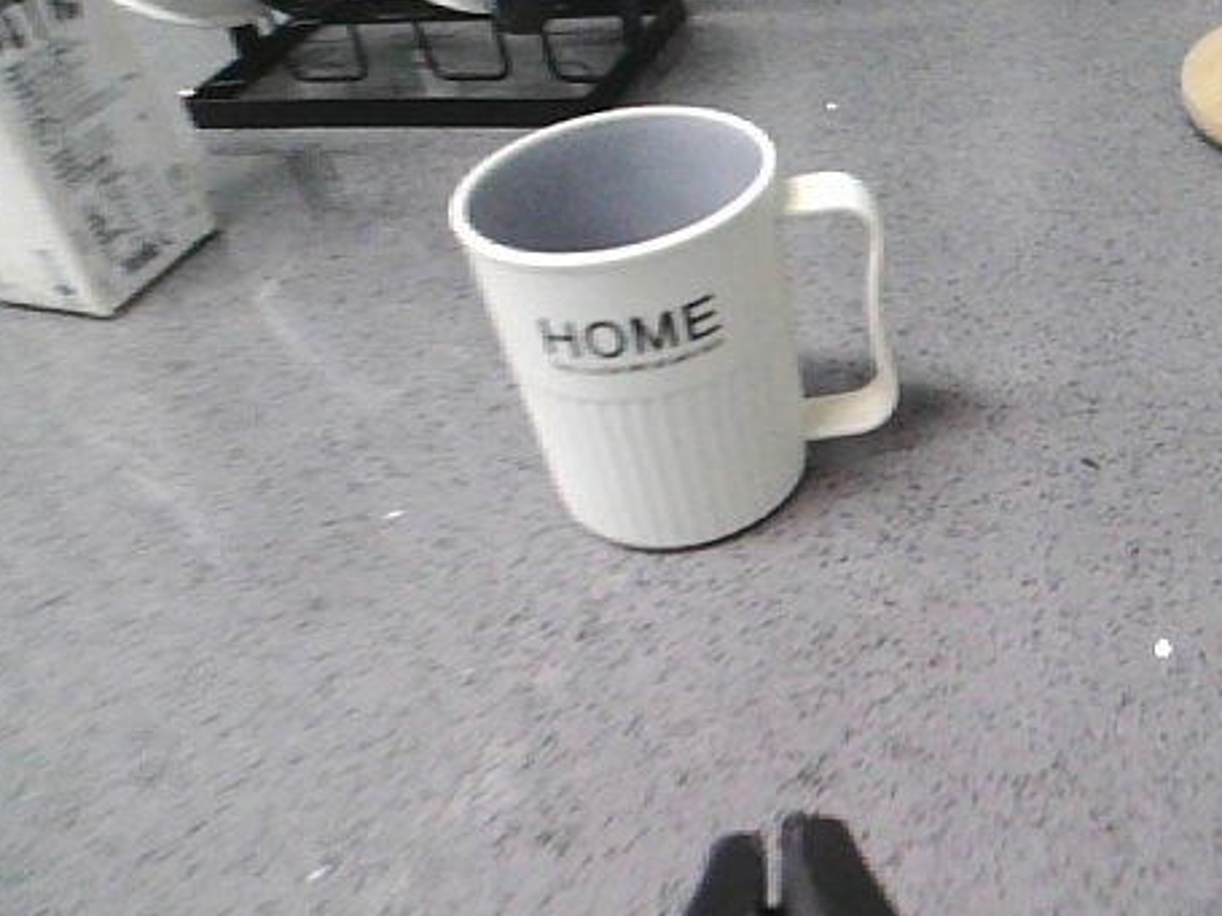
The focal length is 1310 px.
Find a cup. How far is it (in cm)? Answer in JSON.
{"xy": [659, 275], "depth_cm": 28.7}
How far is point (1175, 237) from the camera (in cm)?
43.8
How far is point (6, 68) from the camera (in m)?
0.462
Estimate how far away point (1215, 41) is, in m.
0.510
